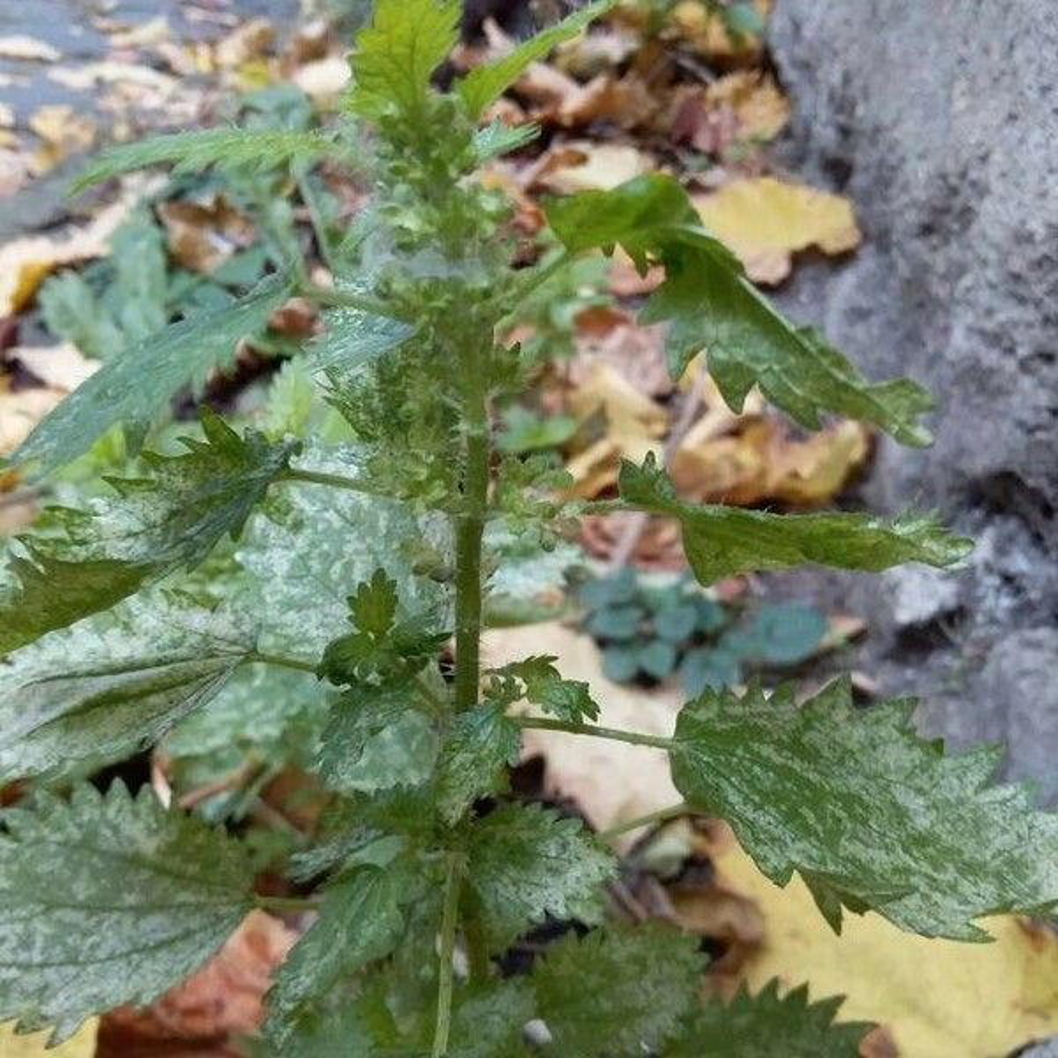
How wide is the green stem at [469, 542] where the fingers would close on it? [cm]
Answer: about 0.3 cm
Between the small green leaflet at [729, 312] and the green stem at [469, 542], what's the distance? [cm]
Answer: about 3.8 cm
